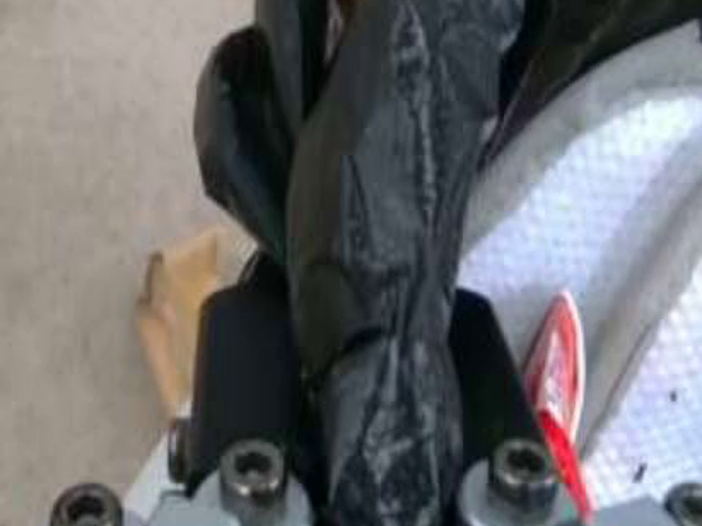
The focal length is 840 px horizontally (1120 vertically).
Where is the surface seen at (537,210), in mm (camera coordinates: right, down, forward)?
(42, -9, 198)

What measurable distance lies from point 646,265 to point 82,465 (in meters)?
0.53

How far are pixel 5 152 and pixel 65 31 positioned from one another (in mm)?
169

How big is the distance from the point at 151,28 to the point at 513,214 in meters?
0.82

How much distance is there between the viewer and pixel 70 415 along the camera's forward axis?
25.54 inches

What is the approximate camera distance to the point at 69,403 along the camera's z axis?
65.2cm

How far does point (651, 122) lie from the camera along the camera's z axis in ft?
0.64

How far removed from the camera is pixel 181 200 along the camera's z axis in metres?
0.84

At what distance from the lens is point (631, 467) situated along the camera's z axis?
20.6 cm

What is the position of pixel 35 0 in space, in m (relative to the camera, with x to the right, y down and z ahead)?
(-0.338, -0.210, 0.859)

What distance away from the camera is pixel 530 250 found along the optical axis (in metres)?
0.20

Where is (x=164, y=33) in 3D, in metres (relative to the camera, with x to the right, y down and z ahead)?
(-0.221, -0.202, 0.964)

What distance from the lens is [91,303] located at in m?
0.71

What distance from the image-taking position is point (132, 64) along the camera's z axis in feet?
2.96

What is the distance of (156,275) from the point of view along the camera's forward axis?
26.88 inches
